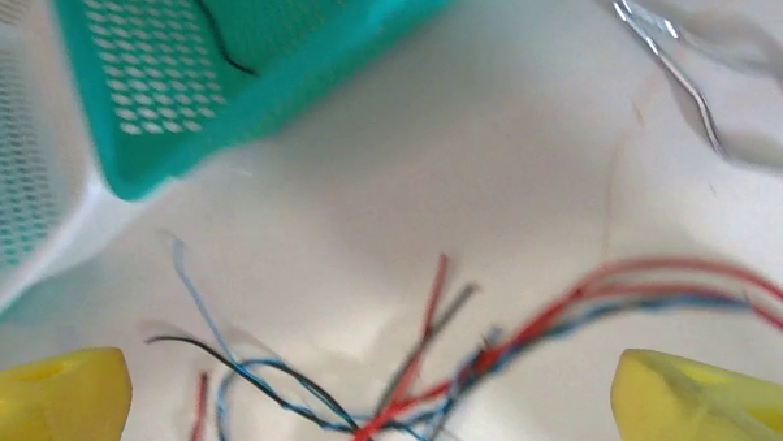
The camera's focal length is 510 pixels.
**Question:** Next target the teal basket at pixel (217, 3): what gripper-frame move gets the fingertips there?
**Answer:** Left by 11.7 cm; up by 2.6 cm; forward by 34.4 cm.

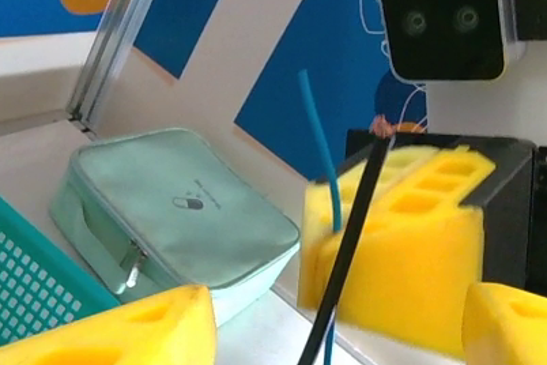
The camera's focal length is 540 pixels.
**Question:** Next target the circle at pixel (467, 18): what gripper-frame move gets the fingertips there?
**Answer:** Right by 4.1 cm; up by 2.6 cm; forward by 9.5 cm.

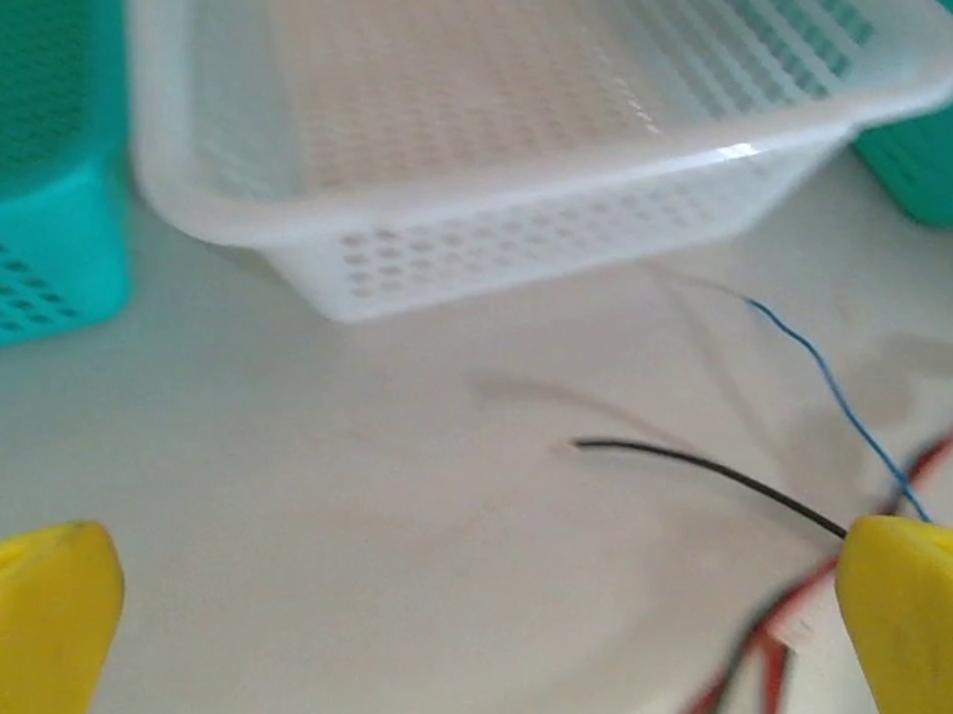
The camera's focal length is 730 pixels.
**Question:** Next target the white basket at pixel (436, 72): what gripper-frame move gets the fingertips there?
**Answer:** Left by 1.9 cm; up by 0.9 cm; forward by 32.1 cm.

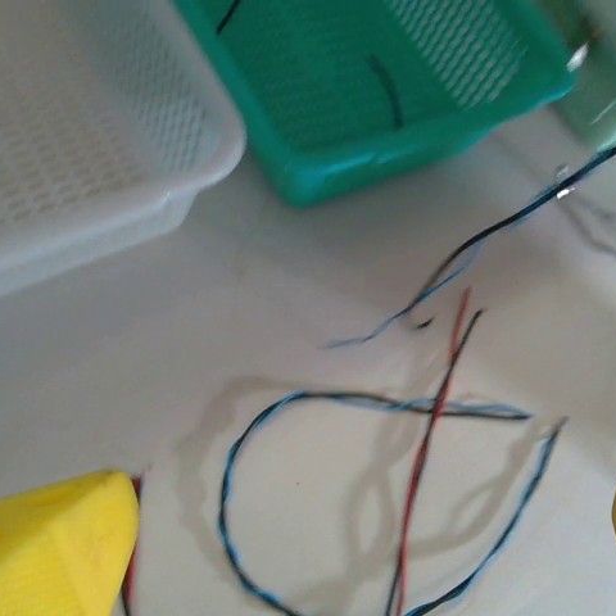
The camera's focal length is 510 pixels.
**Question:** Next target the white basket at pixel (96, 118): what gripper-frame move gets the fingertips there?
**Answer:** Left by 20.9 cm; up by 3.7 cm; forward by 33.4 cm.

